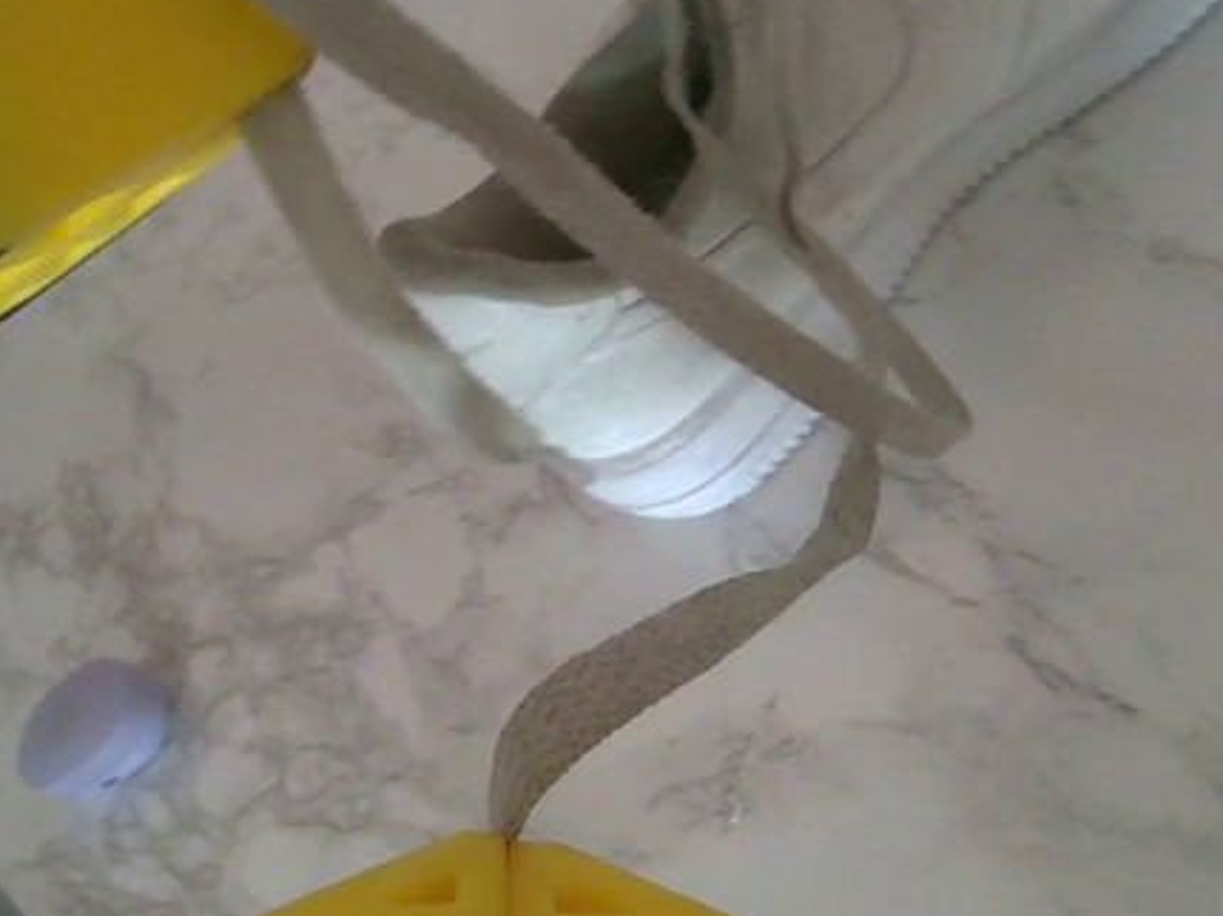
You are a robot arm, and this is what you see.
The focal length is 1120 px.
farther item, the marble table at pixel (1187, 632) vs the small lavender blob	the small lavender blob
object width the small lavender blob	56mm
the shoe camera distance	254mm
